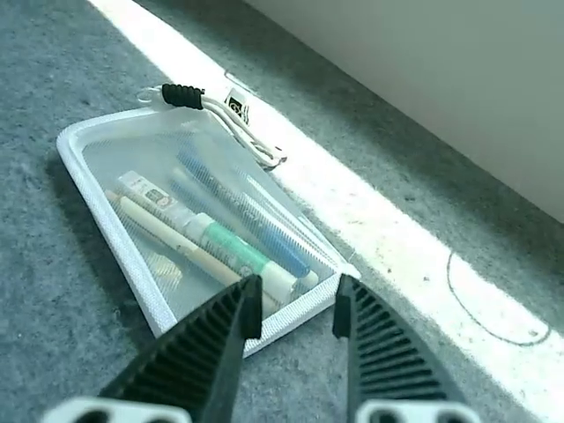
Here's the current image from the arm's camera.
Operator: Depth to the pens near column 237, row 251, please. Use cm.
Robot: 25.5 cm
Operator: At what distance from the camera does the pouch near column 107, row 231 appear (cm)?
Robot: 24.6 cm
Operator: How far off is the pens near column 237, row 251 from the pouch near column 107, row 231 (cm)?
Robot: 8.0 cm
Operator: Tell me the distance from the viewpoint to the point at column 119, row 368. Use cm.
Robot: 20.9 cm
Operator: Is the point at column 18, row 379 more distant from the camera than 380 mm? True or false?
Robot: false
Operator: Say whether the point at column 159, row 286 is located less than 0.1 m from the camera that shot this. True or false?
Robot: false
